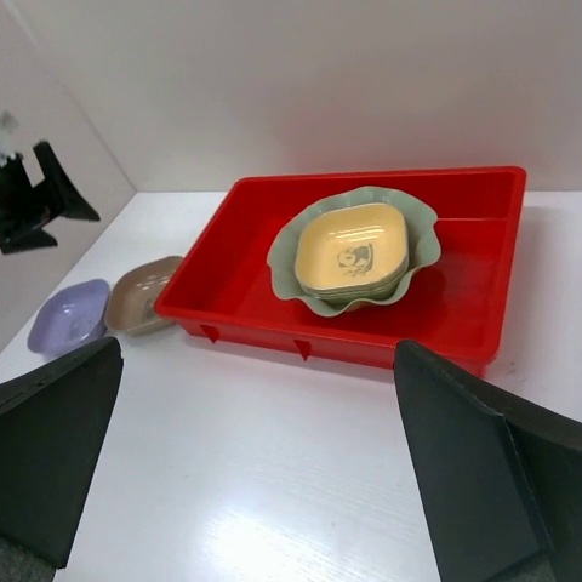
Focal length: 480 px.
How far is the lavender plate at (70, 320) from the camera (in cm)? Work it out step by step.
Physical size ≈ 14.8 cm
Edge pixels: (27, 338), (107, 300)
Size in the image = √((107 − 27)² + (338 − 300)²) = 89 px
Depth = focal length × physical size ÷ size in the image = 480 × 14.8 ÷ 89 = 79.8 cm
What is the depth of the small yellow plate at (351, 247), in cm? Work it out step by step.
Physical size ≈ 14.5 cm
Edge pixels: (297, 254), (406, 239)
Size in the image = √((406 − 297)² + (254 − 239)²) = 110 px
Depth = focal length × physical size ÷ size in the image = 480 × 14.5 ÷ 110 = 63.3 cm
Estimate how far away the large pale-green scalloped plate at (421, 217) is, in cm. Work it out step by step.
Physical size ≈ 21.0 cm
Edge pixels: (270, 267), (434, 233)
Size in the image = √((434 − 270)² + (267 − 233)²) = 167 px
Depth = focal length × physical size ÷ size in the image = 480 × 21.0 ÷ 167 = 60.4 cm
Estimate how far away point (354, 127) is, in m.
0.696
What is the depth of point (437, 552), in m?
0.111
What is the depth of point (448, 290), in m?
0.591
